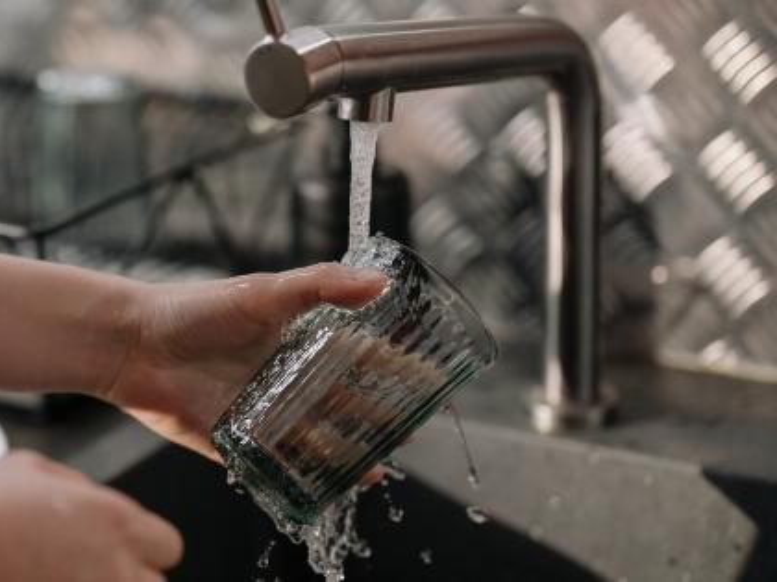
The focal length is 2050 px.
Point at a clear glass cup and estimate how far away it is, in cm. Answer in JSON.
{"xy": [350, 387], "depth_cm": 69.8}
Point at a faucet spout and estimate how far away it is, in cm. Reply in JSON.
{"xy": [467, 63], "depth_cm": 76.2}
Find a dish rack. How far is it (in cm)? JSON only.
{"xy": [2, 180], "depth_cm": 117.8}
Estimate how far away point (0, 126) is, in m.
1.179
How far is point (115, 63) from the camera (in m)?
1.112
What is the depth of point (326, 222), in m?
0.964
